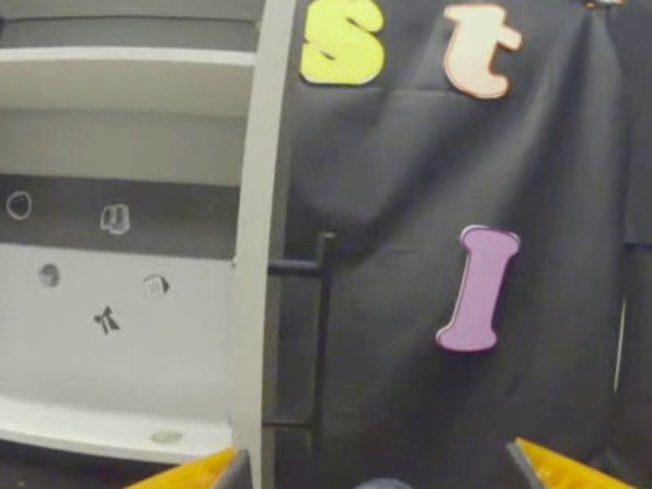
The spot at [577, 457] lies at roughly 108.1 cm from the camera.
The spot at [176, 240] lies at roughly 70.7 cm from the camera.
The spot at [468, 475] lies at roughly 107.1 cm from the camera.
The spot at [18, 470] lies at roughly 66.9 cm from the camera.
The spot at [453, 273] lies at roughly 107.4 cm from the camera.
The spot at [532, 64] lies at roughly 111.5 cm from the camera.
